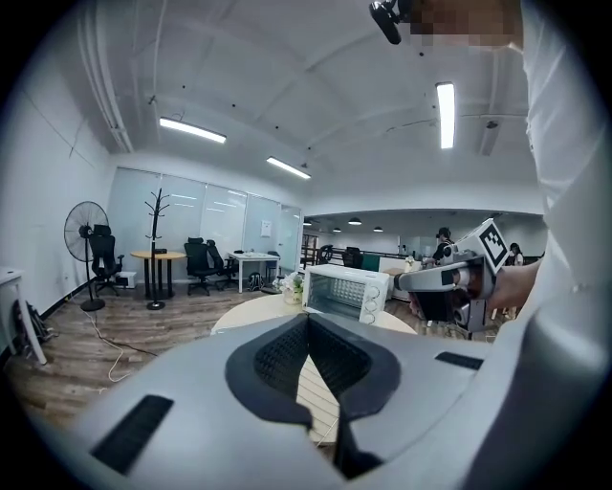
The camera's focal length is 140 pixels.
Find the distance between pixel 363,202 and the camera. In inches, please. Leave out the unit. 143.4
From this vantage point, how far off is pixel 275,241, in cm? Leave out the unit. 449.0
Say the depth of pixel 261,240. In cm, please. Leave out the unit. 412.7
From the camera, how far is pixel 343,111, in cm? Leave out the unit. 222.3
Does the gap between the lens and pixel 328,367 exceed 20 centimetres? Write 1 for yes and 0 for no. 0
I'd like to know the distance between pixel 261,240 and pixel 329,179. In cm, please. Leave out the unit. 282.7
